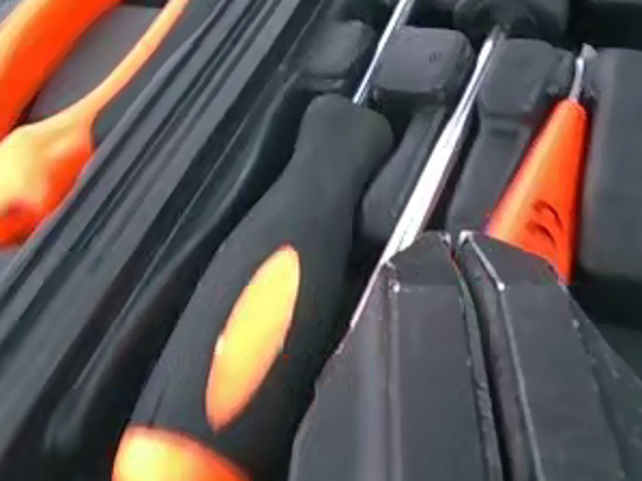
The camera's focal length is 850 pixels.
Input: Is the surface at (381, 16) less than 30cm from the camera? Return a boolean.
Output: True
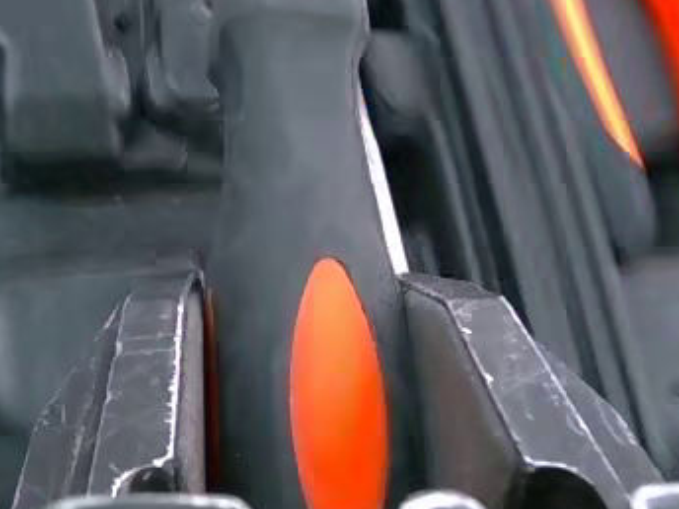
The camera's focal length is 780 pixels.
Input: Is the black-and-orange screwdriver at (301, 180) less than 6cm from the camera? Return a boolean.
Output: False
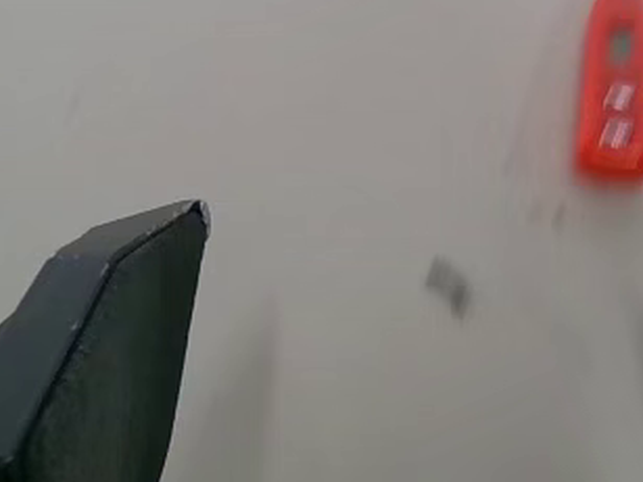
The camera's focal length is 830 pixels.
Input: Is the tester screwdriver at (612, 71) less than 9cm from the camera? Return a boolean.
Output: False
